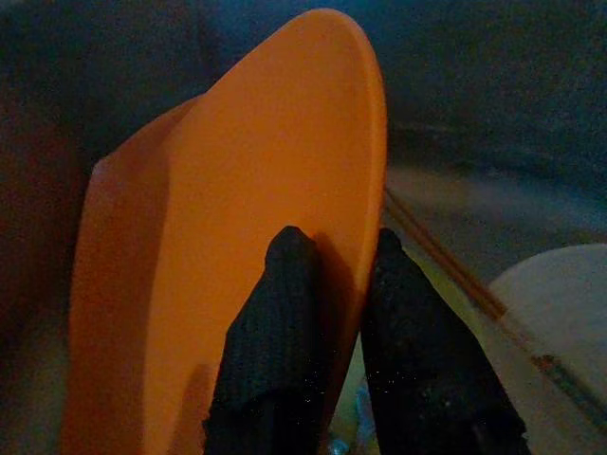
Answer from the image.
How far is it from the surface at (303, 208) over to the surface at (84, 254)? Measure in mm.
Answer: 209 mm
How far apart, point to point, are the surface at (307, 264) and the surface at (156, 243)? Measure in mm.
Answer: 153 mm
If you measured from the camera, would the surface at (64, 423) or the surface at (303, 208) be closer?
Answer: The surface at (303, 208)
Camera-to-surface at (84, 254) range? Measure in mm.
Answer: 258 mm
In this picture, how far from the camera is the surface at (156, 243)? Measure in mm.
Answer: 206 mm
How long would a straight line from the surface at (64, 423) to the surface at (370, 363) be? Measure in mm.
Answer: 198 mm
